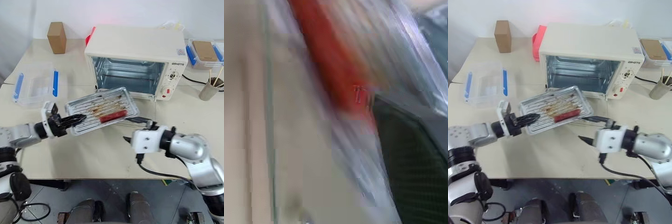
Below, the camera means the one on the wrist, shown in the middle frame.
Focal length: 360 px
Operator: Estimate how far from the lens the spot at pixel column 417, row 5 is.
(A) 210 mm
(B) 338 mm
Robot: (B)
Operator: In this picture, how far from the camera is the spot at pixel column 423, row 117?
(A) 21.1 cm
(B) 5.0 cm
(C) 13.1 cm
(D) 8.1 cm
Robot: (D)
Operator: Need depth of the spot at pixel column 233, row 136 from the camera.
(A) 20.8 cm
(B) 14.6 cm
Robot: (A)
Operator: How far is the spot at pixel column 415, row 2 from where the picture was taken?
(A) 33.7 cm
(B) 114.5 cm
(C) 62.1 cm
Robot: (A)
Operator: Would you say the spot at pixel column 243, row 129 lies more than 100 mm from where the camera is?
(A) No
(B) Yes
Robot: (B)
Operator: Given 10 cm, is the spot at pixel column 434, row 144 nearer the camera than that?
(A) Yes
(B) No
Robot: (A)
